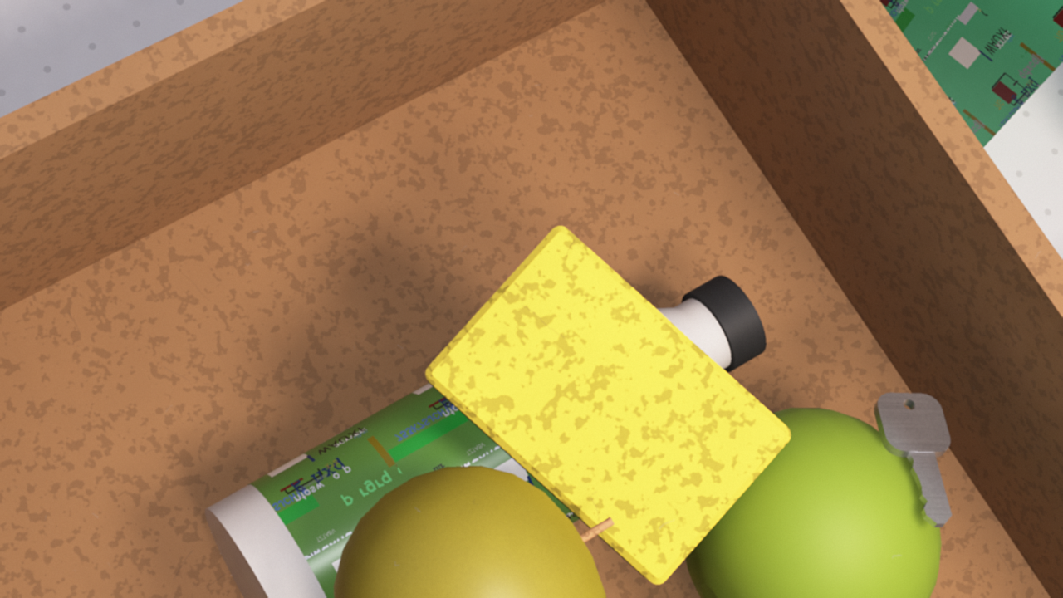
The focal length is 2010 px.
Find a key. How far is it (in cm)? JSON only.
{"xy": [918, 444], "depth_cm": 62.2}
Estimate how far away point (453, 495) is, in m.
0.550
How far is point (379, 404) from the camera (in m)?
0.678
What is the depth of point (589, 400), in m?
0.590
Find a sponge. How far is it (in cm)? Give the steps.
Location: (608, 404)
Edges: (490, 298), (725, 511)
Size in the image = sqrt((725 - 490)^2 + (511 - 298)^2) = 317 px
Real size: about 9.3 cm
Distance = focal length * real size / size in the image = 2010 * 9.3 / 317 = 59.0 cm
